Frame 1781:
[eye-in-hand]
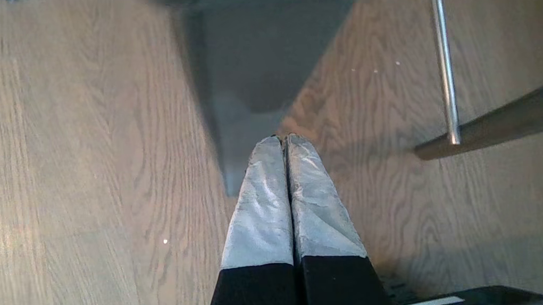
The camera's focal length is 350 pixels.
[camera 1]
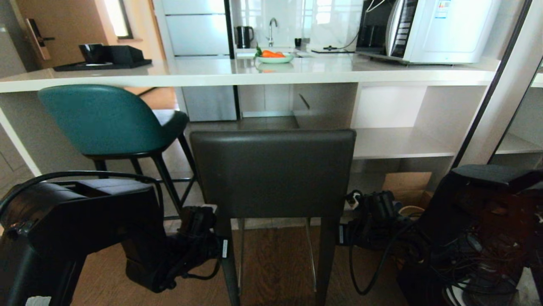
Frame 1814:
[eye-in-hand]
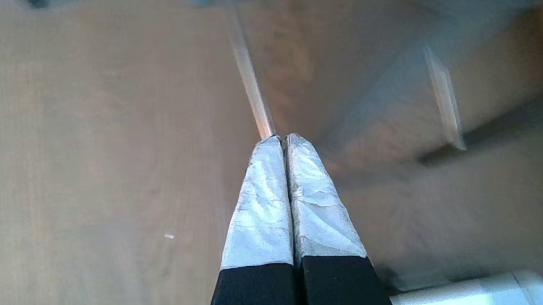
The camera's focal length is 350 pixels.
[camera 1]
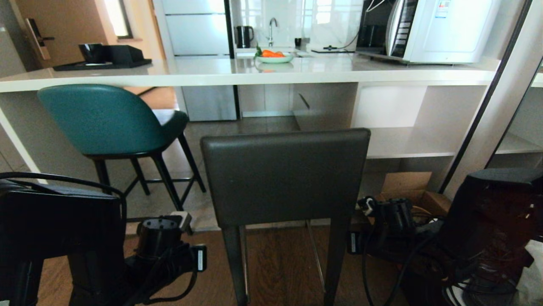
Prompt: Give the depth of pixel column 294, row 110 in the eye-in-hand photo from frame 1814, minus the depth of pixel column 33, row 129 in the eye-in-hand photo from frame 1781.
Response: 12 centimeters.

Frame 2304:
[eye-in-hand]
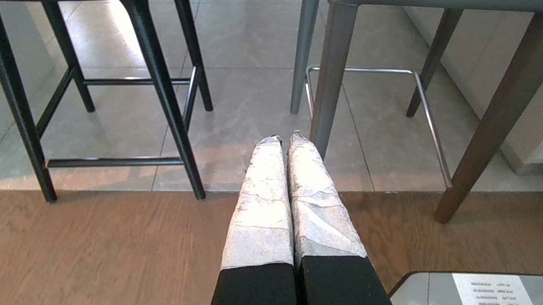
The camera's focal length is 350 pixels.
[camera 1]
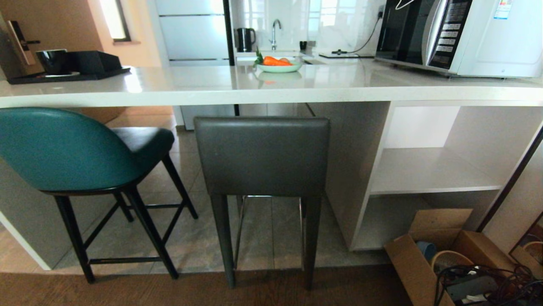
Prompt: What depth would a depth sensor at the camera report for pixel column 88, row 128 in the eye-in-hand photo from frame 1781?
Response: 53 centimeters.

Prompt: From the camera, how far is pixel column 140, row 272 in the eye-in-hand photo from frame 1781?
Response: 52 centimeters.

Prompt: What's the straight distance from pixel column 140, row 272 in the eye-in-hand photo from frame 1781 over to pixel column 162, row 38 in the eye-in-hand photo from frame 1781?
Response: 38 centimeters.

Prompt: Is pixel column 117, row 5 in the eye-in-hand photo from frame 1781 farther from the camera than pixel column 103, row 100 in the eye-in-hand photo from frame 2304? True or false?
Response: False.

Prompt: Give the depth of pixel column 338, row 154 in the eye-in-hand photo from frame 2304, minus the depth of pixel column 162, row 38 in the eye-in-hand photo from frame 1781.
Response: 38 centimeters.

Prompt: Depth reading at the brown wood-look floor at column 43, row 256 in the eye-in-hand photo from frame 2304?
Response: 71 centimeters.

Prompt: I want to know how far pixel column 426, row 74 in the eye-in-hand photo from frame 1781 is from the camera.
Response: 62 centimeters.

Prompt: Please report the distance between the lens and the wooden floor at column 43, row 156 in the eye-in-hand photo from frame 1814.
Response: 54 centimeters.

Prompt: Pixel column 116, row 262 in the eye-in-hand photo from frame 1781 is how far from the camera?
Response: 52 centimeters.

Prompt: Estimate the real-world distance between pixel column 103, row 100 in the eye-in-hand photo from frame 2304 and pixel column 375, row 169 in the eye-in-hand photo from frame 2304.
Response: 85 centimeters.

